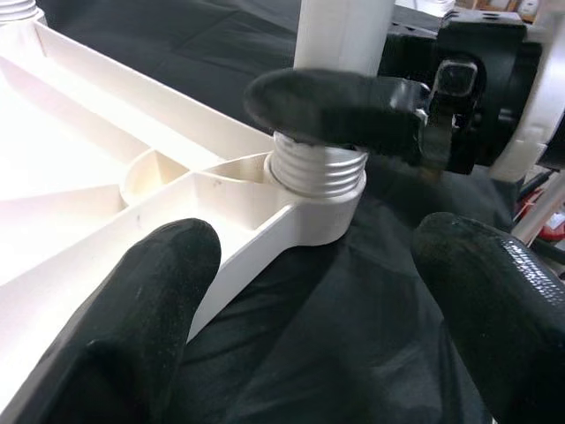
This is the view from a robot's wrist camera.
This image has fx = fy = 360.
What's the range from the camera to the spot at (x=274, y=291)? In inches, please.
about 6.5 in

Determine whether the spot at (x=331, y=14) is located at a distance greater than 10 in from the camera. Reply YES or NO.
NO

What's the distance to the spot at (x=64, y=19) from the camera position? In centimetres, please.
about 36.1 cm

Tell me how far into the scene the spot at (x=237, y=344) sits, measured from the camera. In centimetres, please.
about 14.5 cm

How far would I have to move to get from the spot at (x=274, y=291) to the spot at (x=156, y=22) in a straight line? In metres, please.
about 0.360 m

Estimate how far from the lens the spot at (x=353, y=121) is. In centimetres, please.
about 11.5 cm

